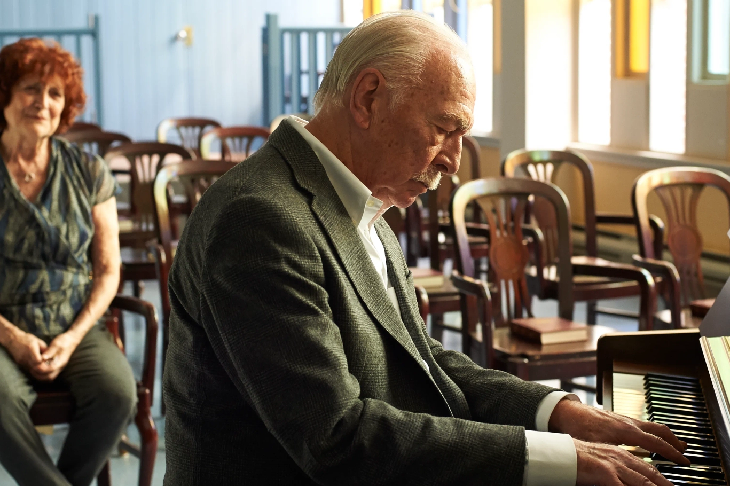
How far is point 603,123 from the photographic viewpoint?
715 cm

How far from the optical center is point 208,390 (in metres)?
1.49

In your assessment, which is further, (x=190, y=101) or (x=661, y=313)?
(x=190, y=101)

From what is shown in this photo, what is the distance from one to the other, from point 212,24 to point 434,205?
260 inches

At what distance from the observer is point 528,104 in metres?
7.20

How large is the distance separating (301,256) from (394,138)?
10.4 inches

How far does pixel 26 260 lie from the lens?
2929 millimetres

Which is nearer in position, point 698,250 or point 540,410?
point 540,410

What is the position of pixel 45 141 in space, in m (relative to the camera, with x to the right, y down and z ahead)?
(-0.91, -0.29, 3.04)

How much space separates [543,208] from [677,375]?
2629 millimetres

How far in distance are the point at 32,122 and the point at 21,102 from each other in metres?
0.07

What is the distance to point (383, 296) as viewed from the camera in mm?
1559

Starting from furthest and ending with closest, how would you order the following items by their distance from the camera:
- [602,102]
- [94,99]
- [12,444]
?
[94,99] → [602,102] → [12,444]

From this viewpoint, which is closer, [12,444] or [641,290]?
[12,444]

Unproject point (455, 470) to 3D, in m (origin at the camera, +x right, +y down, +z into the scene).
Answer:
(0.12, 0.30, 1.42)

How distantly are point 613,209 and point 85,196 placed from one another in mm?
4406

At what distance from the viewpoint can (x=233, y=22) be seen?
1081 cm

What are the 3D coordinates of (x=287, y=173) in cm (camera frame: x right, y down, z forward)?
(-11, -10, 156)

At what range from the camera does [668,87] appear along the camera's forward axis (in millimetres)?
6360

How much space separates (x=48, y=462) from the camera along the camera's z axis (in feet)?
8.74

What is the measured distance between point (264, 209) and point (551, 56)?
238 inches

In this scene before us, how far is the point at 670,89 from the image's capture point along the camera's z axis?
20.9ft

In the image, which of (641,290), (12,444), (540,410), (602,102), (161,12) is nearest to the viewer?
(540,410)
